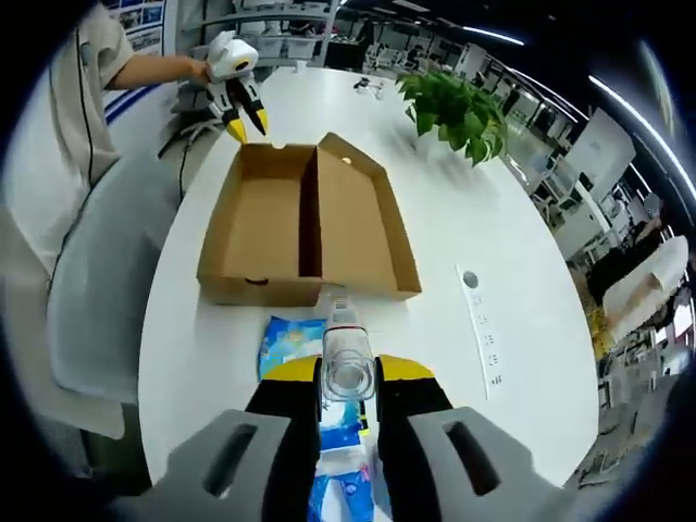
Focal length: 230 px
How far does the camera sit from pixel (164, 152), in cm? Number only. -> 155.7
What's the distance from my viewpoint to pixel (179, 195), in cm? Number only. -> 38.8
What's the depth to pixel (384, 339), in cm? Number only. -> 32.4
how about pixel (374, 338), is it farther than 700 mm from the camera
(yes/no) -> no
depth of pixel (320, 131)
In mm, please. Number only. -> 620
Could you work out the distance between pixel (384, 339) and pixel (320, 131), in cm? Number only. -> 60.5
